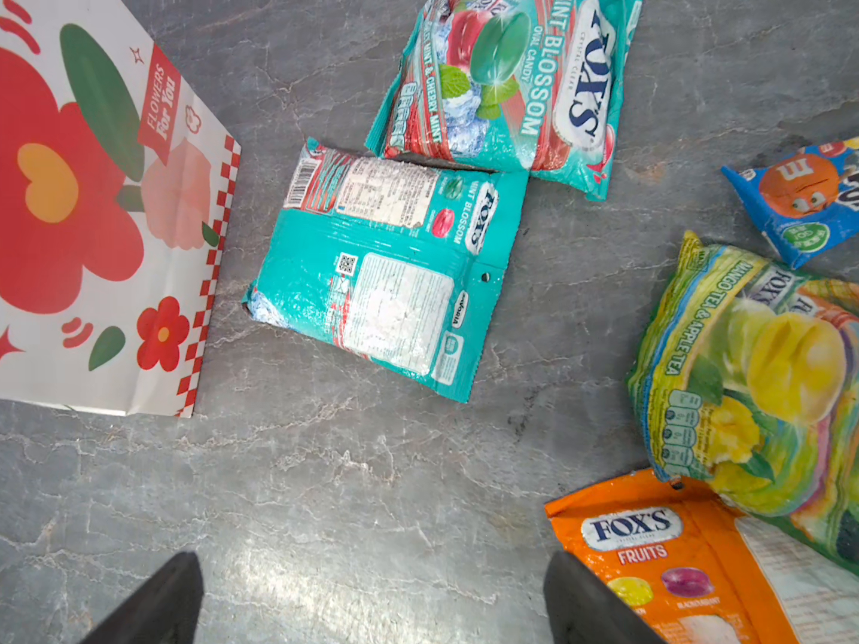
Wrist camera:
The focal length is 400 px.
Query: With x increasing to the right across the image, is the x-coordinate of the teal snack packet @ (506, 91) greater than that of the orange packet @ (786, 629)?
Result: no
Query: If a vertical line is drawn on the image halfway between the teal snack packet @ (506, 91) and the orange packet @ (786, 629), is the orange packet @ (786, 629) to its right or left?
Result: right
